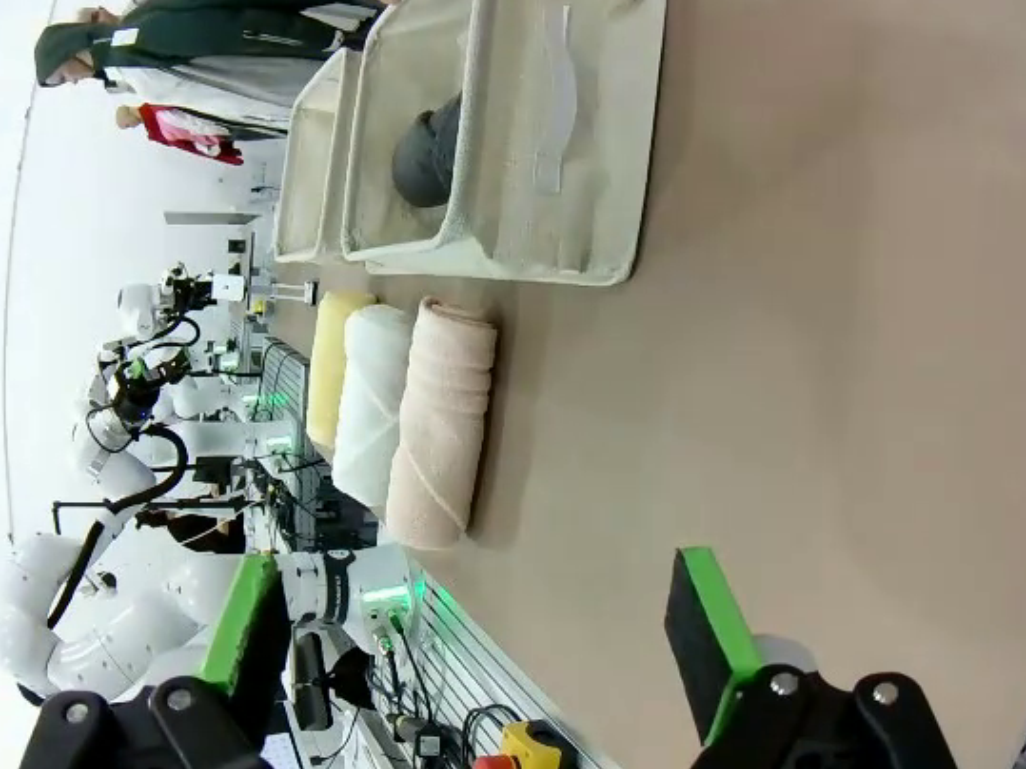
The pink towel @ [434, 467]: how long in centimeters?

Best guess, 20.6 centimeters.

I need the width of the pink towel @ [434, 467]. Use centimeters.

Looks like 7.2 centimeters.

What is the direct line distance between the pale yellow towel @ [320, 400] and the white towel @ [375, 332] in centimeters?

It comes to 24.1 centimeters.

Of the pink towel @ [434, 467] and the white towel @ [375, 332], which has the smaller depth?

The pink towel, I think.

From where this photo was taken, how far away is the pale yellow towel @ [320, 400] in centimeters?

The camera is 90.5 centimeters from the pale yellow towel @ [320, 400].

